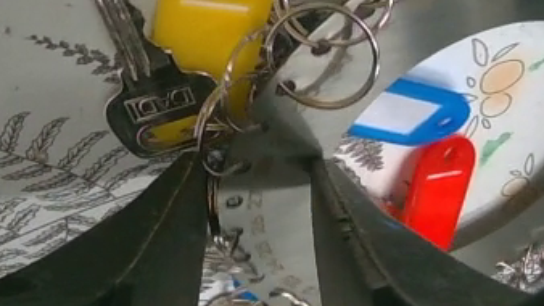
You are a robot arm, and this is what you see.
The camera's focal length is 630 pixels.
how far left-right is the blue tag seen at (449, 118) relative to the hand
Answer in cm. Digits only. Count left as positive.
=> -5.0
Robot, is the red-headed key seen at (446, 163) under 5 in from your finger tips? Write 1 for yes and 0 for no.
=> 1
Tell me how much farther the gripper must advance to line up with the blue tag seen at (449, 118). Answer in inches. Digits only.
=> 0.8
